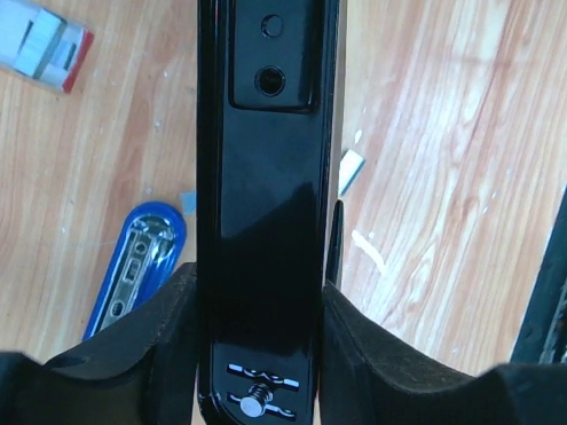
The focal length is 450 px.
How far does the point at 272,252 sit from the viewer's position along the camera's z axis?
11.6 centimetres

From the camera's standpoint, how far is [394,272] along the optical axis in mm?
283

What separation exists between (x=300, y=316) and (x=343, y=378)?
34mm

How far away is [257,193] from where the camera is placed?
0.113 m

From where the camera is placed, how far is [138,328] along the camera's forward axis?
0.292ft

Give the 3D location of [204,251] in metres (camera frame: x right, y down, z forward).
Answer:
(-0.021, 0.011, 0.120)

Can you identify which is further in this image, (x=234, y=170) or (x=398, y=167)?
(x=398, y=167)

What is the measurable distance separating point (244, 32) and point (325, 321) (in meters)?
0.073

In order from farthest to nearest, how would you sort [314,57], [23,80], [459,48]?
[459,48]
[23,80]
[314,57]

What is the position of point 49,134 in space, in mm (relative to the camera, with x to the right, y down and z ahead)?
(-138, -46, 259)

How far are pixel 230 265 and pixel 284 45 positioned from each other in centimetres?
5.6

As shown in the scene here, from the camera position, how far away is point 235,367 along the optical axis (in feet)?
0.409

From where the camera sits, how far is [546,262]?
301mm

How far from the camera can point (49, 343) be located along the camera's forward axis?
0.266m

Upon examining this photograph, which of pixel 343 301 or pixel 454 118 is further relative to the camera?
pixel 454 118

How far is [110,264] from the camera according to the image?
25.7cm

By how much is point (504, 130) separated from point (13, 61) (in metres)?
0.294

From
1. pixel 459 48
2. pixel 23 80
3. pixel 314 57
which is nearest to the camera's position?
pixel 314 57

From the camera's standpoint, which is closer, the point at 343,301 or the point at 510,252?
the point at 343,301

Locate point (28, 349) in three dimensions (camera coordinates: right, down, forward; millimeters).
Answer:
(-158, 85, 265)

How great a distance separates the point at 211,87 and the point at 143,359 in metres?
0.066

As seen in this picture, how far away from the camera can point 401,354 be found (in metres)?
0.083

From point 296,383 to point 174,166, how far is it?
17.7 cm
